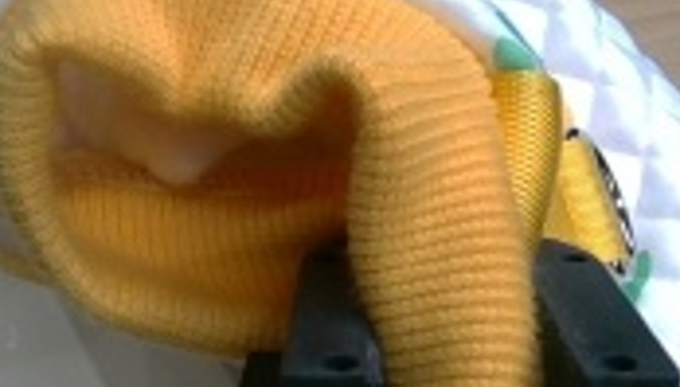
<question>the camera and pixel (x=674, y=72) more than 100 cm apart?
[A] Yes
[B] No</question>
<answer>B</answer>
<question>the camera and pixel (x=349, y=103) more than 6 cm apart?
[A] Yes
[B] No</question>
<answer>A</answer>
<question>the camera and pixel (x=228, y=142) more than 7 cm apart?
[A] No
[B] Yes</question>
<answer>B</answer>
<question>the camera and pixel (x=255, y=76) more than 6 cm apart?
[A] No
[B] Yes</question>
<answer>B</answer>
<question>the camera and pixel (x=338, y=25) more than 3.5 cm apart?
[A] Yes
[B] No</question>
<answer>A</answer>
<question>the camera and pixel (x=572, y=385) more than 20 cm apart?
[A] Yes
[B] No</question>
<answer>B</answer>
